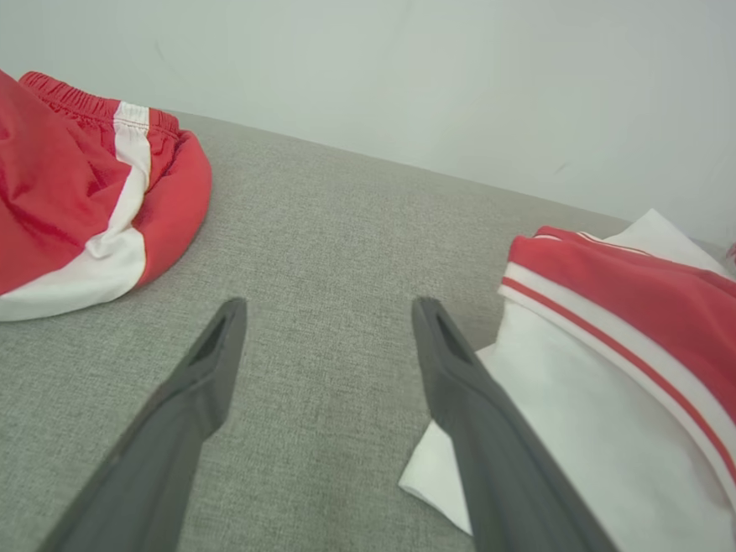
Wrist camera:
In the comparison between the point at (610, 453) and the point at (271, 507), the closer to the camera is the point at (271, 507).
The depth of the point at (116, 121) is 10.0 inches.
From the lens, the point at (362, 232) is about 11.2 inches away.
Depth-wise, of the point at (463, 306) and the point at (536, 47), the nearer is the point at (463, 306).
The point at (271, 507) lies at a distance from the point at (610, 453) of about 5.5 inches.
